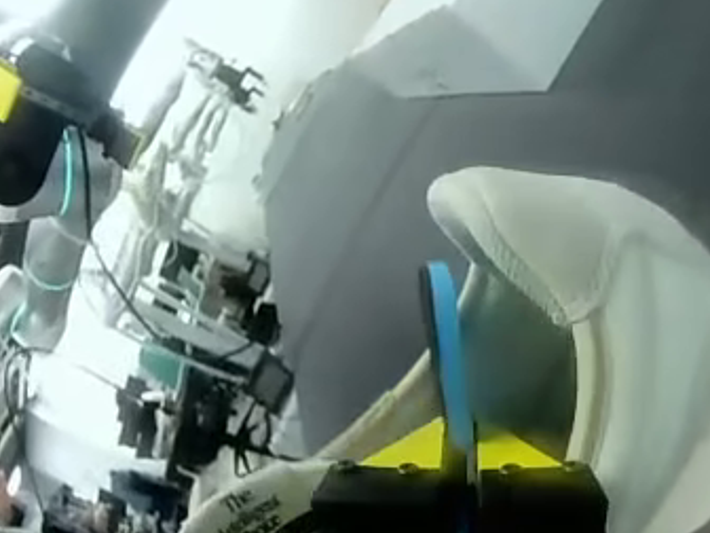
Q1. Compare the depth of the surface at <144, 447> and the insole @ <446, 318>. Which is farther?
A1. The surface at <144, 447>.

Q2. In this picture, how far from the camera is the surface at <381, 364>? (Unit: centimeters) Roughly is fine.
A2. ~35 centimeters.

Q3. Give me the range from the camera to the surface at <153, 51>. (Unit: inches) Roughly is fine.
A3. ~150 inches.

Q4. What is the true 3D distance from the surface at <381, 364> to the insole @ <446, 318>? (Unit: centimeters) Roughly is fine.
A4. ~25 centimeters.

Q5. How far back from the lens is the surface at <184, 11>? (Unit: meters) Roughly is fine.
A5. ~3.73 meters.

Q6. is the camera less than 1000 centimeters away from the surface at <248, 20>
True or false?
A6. True.

